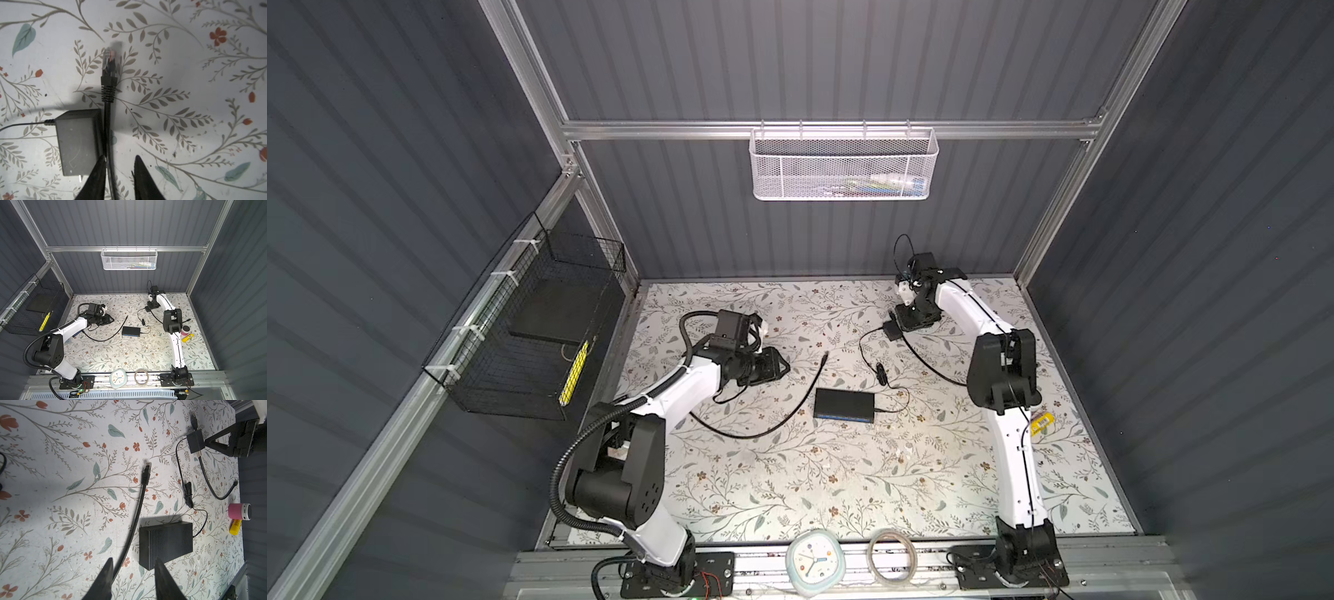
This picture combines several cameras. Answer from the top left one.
Input: How big a vertical shift, in the gripper frame, aims the gripper at the adapter at pixel (78, 142)? [mm]
Output: up: 15 mm
Input: Estimate the gripper-frame move that brings the fingertips to the plug at pixel (109, 59).
1. left: 8 mm, up: 71 mm, forward: 40 mm
2. left: 8 mm, down: 71 mm, forward: 40 mm
Output: 1
Input: What is the remaining forward travel for the fingers to reach the adapter at pixel (78, 142)? [mm]
Output: 6 mm
